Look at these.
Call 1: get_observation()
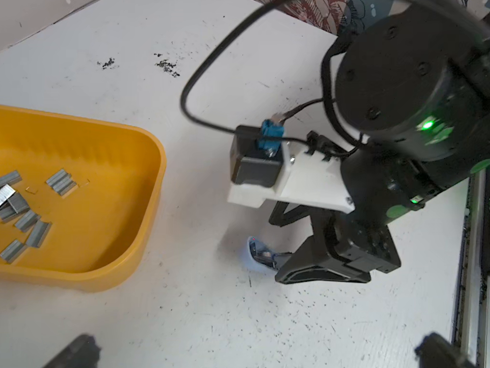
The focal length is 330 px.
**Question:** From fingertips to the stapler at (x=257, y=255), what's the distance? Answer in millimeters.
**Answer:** 229 mm

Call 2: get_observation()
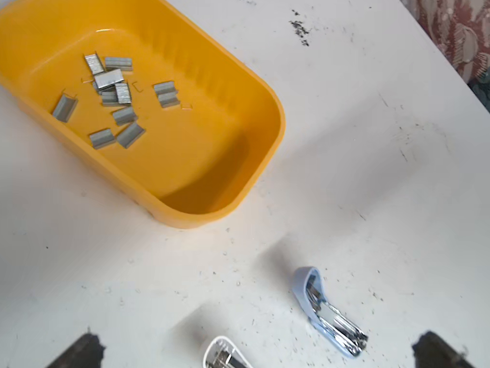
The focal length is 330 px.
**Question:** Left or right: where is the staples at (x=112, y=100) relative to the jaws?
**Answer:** left

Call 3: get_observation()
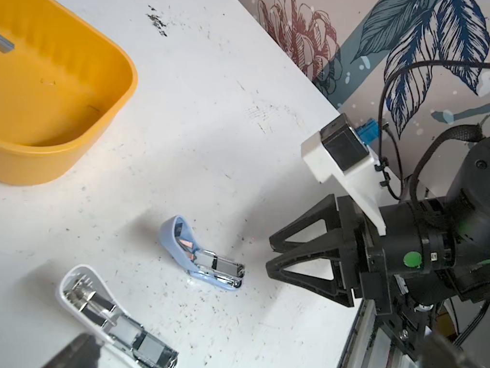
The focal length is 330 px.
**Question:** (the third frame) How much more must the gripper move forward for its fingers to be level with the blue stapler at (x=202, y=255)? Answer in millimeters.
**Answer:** 184 mm

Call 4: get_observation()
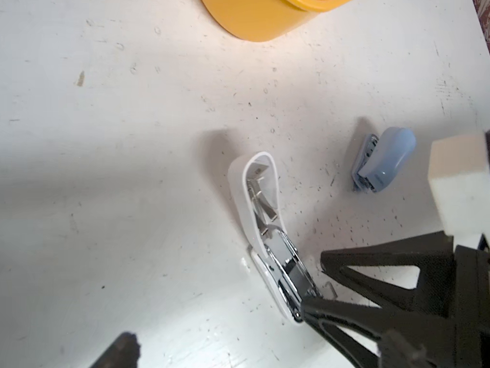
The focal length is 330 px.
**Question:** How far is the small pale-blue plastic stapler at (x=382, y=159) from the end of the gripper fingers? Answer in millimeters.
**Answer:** 203 mm

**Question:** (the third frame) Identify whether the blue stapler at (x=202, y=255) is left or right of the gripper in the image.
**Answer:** left

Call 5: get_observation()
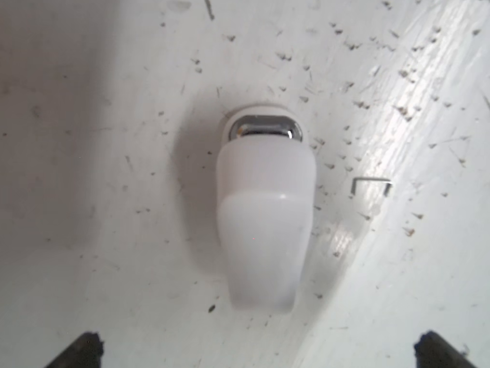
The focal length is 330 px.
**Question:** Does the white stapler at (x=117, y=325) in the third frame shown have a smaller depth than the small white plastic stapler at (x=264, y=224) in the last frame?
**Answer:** no

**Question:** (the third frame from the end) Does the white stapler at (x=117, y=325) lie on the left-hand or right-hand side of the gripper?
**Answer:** left

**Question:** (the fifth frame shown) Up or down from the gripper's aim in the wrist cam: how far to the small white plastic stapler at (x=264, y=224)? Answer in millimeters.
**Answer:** up by 39 mm

